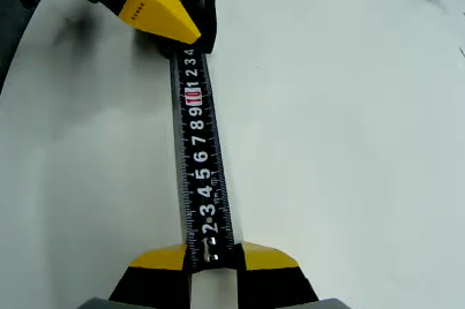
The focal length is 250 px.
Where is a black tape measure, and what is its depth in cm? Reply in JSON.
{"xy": [203, 198], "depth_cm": 12.2}
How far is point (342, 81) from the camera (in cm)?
16.6
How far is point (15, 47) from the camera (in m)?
0.216
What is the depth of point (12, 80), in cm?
18.4
